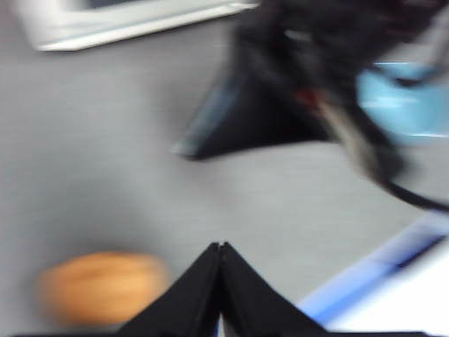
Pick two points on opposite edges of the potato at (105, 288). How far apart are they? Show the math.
Real span ≈ 12.0 cm
Opposite edges: (39, 301), (167, 276)
Apparent span = √((167 − 39)² + (301 − 276)²) = 130 px
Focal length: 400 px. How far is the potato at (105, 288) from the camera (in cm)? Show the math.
Distance = focal length × real span / apparent span = 400 × 12.0 / 130 = 36.9 cm
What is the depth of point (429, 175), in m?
0.50
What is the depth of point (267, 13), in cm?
22.7
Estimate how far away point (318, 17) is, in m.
0.21
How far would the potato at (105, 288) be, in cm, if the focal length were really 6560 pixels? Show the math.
Distance = focal length × real span / apparent span = 6560 × 12.0 / 130 = 605.5 cm
